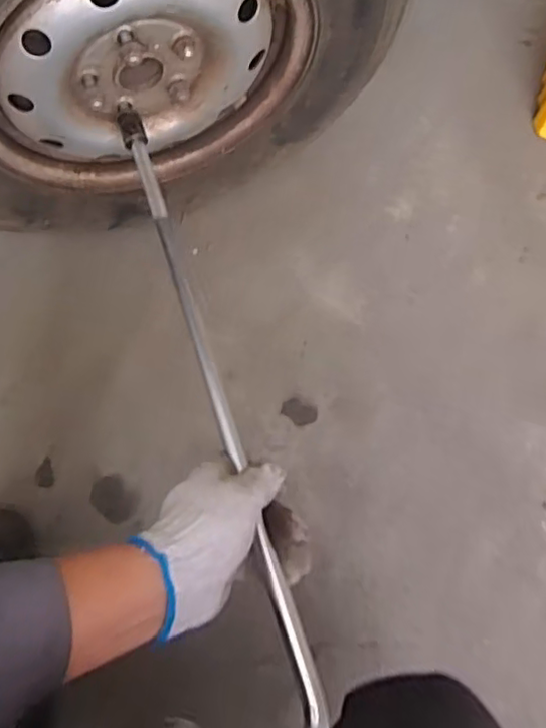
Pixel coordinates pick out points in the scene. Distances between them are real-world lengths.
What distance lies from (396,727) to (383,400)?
0.347 meters

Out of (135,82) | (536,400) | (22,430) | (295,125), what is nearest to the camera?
(135,82)

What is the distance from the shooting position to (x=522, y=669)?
90.1cm

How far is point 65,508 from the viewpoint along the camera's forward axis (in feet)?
2.703

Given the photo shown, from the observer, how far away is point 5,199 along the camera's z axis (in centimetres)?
66.7

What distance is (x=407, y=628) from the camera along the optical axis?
870mm

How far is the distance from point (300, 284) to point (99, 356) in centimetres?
30.4

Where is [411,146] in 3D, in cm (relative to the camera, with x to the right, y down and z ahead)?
(22.5, -35.5, 100.3)

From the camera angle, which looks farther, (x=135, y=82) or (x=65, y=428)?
(x=65, y=428)

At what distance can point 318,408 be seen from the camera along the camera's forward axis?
0.895 metres

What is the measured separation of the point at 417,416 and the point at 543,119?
1.774 ft

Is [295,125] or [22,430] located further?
[22,430]

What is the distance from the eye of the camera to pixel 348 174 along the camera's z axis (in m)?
0.980

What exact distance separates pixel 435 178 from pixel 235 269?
35.7 cm

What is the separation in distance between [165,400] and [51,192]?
30.5 cm

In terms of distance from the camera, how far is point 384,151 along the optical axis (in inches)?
39.35

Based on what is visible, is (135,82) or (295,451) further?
(295,451)

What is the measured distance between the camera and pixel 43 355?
84.7 cm

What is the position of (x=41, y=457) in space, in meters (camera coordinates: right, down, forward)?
(-0.299, 0.111, 0.828)

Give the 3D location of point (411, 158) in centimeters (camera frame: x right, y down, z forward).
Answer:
(22.2, -33.3, 99.9)

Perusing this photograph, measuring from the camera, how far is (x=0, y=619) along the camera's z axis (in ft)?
1.303

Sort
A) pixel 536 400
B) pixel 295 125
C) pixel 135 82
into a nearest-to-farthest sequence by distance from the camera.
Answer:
pixel 135 82
pixel 295 125
pixel 536 400

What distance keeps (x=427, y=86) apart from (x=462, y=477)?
1.966 ft
